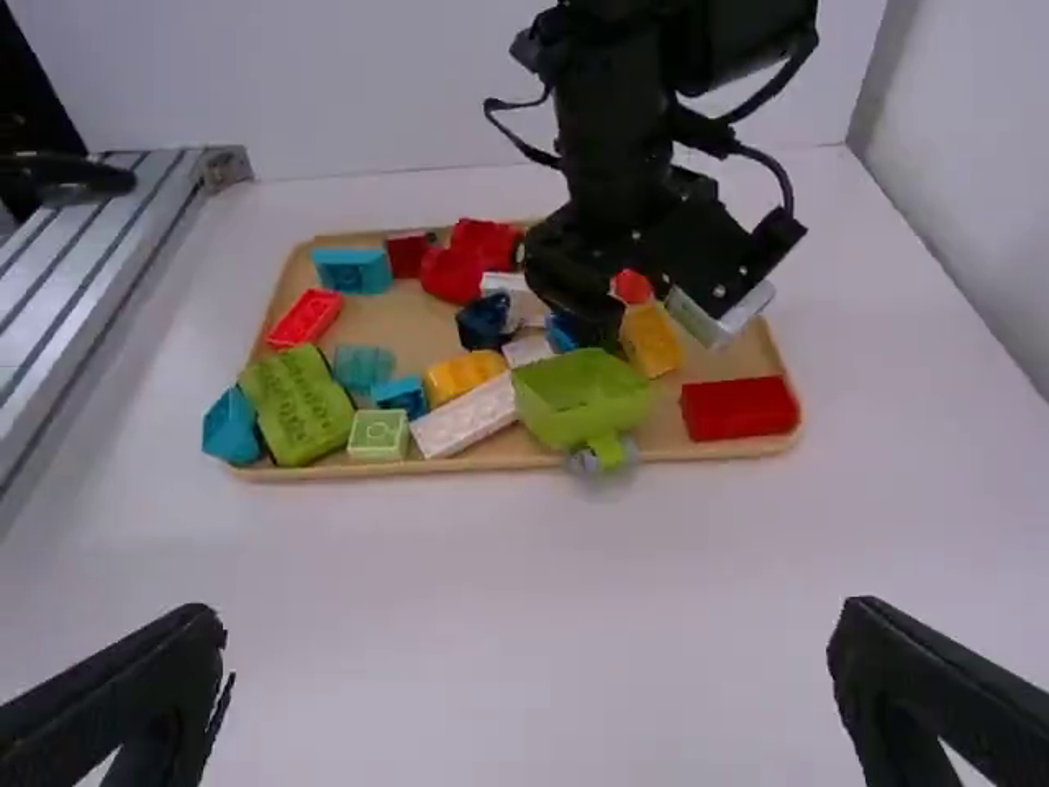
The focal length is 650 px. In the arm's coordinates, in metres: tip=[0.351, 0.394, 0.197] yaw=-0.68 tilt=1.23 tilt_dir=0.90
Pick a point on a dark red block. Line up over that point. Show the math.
Dark red block: at (759, 405)
Where the gripper would land: below the picture
Gap right in the picture: about 0.137 m
Gap up in the picture: about 0.236 m
Picture right, in the arm's axes = (cos(yaw), sin(yaw)) = (cos(-0.68), sin(-0.68)) = (0.778, -0.629)
Picture up, in the arm's axes = (-sin(yaw), cos(yaw)) = (0.629, 0.778)
Move = gap right * picture right + gap up * picture up = 0.137 * (0.778, -0.629) + 0.236 * (0.629, 0.778) = (0.255, 0.097) m
New position = tip + move = (0.351, 0.394) + (0.255, 0.097) = (0.606, 0.491) m
Length of the move = sqrt(0.255^2 + 0.097^2) = 0.273 m
Lined up before moving (within 0.02 m)? 0.273 >= 0.02, so no
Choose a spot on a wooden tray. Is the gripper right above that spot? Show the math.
Wooden tray: at (405, 320)
Where the gripper would land: below the picture
Gap right in the picture: about -0.103 m
Gap up in the picture: about 0.358 m
Picture right, in the arm's axes = (cos(yaw), sin(yaw)) = (cos(-0.68), sin(-0.68)) = (0.778, -0.629)
Picture up, in the arm's axes = (-sin(yaw), cos(yaw)) = (0.629, 0.778)
Move = gap right * picture right + gap up * picture up = -0.103 * (0.778, -0.629) + 0.358 * (0.629, 0.778) = (0.145, 0.343) m
New position = tip + move = (0.351, 0.394) + (0.145, 0.343) = (0.496, 0.737) m
Length of the move = sqrt(0.145^2 + 0.343^2) = 0.372 m
Lined up (within 0.02 m)? 0.372 >= 0.02, so no
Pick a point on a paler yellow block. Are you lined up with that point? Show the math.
Paler yellow block: at (449, 377)
Where the gripper would land: below the picture
Gap right in the picture: about -0.059 m
Gap up in the picture: about 0.274 m
Picture right, in the arm's axes = (cos(yaw), sin(yaw)) = (cos(-0.68), sin(-0.68)) = (0.778, -0.629)
Picture up, in the arm's axes = (-sin(yaw), cos(yaw)) = (0.629, 0.778)
Move = gap right * picture right + gap up * picture up = -0.059 * (0.778, -0.629) + 0.274 * (0.629, 0.778) = (0.126, 0.250) m
New position = tip + move = (0.351, 0.394) + (0.126, 0.250) = (0.477, 0.644) m
Length of the move = sqrt(0.126^2 + 0.250^2) = 0.280 m
Lined up (within 0.02 m)? 0.280 >= 0.02, so no
